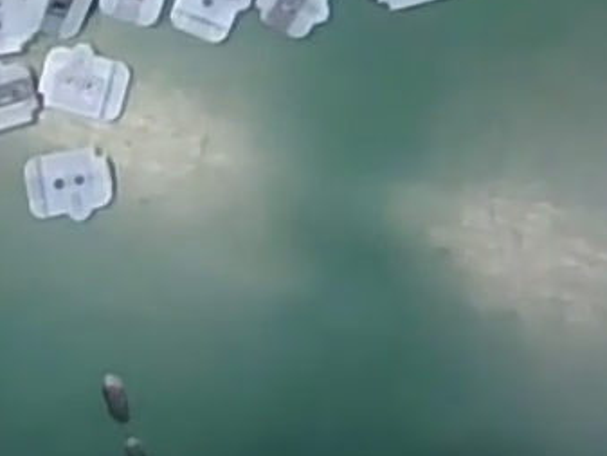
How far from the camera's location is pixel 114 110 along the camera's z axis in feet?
0.94

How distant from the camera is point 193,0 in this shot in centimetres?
28.2

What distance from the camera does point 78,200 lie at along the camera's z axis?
11.23 inches

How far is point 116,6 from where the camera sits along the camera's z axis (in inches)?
11.10
